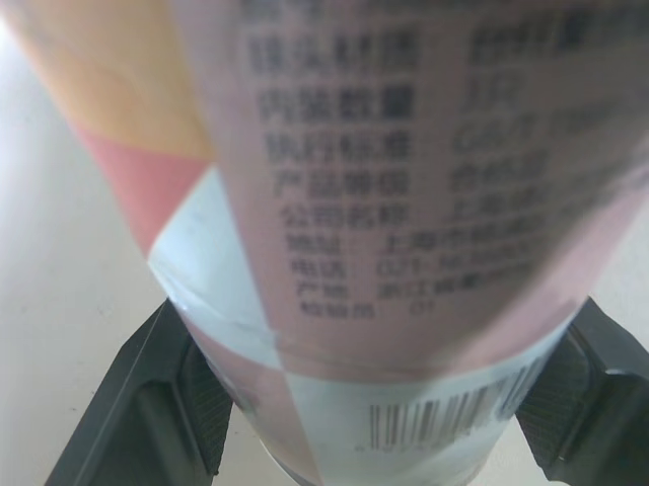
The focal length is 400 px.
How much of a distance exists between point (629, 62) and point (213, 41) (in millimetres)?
41

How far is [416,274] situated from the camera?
4.6 cm

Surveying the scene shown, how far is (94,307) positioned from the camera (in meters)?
0.117

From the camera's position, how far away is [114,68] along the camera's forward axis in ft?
0.141

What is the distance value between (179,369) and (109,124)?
0.036 metres

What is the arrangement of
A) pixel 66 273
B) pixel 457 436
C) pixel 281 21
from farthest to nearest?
pixel 66 273
pixel 457 436
pixel 281 21

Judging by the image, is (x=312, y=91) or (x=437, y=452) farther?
(x=437, y=452)

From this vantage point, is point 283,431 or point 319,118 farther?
point 283,431

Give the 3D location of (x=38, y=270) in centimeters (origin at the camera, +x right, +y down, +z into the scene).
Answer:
(-9.2, 0.9, 12.5)

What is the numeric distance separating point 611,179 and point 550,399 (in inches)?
1.45

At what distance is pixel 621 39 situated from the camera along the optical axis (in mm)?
39

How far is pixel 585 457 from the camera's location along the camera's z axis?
2.38 inches

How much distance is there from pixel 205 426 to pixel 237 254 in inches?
1.38

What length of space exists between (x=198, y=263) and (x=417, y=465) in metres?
0.045

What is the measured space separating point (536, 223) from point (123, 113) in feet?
0.163

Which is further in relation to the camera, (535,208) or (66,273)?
(66,273)

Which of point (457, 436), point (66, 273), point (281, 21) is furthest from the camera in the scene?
point (66, 273)

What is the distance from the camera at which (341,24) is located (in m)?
0.035

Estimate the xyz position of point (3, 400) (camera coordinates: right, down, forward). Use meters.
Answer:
(-0.089, 0.044, 0.108)

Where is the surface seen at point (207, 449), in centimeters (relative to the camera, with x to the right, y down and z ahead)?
(-2.0, 3.5, 6.6)

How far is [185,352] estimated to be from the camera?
0.203ft

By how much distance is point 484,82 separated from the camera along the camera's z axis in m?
0.037

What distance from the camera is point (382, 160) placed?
40mm
